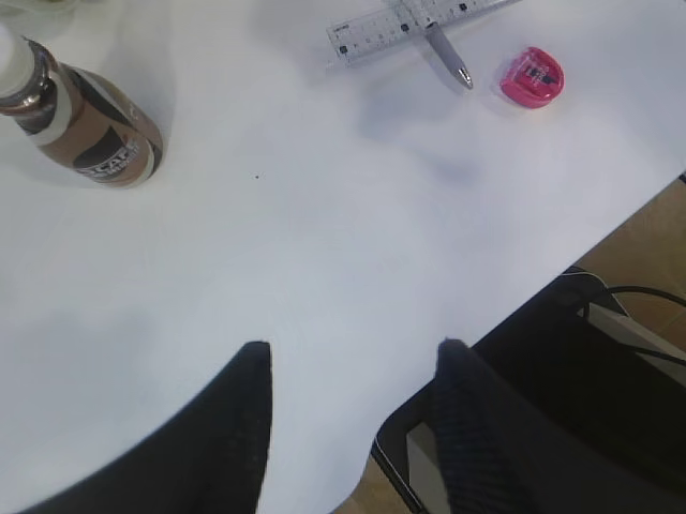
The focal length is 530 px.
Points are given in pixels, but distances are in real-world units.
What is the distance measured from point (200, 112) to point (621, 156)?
1.027 ft

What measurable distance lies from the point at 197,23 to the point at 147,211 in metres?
0.146

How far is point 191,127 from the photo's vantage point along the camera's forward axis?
0.387m

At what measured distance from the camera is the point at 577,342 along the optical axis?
0.701 metres

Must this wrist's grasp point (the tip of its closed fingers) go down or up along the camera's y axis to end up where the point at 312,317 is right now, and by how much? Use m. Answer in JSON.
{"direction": "down", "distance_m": 0.024}

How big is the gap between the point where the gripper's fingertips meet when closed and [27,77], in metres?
0.211

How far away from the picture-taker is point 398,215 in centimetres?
38.6

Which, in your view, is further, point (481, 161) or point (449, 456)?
point (481, 161)

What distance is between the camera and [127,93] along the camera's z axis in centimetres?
38.9

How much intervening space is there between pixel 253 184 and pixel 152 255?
0.286 ft

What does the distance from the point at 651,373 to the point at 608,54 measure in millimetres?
374

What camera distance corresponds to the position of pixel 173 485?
6.6cm

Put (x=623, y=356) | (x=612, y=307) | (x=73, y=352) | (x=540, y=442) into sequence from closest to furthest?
(x=540, y=442), (x=73, y=352), (x=623, y=356), (x=612, y=307)

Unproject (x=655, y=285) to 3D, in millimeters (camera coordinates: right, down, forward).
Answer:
(642, 95, 1096)

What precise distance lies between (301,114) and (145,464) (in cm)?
34.2

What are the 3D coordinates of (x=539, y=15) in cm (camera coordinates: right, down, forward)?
(15.0, -17.1, 40.6)

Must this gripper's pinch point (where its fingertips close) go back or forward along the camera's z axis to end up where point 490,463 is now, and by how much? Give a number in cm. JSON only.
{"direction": "back", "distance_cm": 3.8}

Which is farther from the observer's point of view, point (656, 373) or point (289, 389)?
point (656, 373)

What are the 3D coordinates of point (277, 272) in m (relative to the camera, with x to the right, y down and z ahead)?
(-0.047, 0.024, 0.379)

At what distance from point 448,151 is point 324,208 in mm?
102

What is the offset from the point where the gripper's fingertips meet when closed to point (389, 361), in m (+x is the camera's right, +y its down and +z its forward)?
(0.031, 0.055, 0.255)

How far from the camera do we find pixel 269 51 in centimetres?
39.5

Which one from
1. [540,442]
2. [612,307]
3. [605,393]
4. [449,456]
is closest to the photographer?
[540,442]

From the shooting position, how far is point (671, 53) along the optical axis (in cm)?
40.7

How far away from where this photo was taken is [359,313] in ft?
1.239

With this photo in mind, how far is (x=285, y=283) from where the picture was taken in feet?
1.240

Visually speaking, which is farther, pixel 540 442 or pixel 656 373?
pixel 656 373
